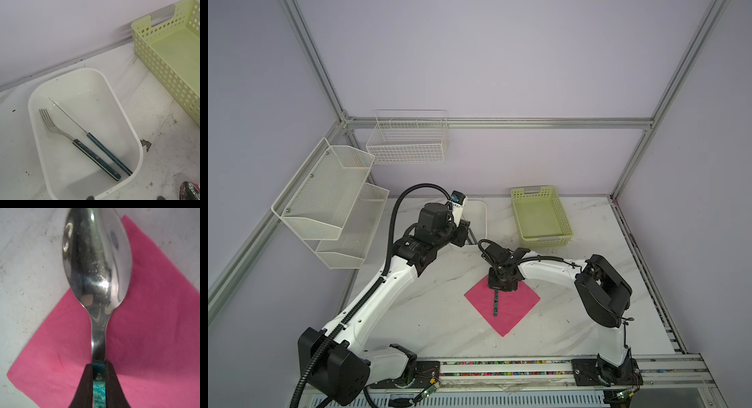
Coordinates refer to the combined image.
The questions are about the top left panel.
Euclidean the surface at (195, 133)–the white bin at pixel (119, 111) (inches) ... 6.8
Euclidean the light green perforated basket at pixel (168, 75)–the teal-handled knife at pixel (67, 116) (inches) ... 9.5
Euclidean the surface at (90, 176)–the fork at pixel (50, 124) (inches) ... 5.4
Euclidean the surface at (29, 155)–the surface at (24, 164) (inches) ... 0.7
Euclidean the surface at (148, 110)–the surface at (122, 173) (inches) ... 5.6
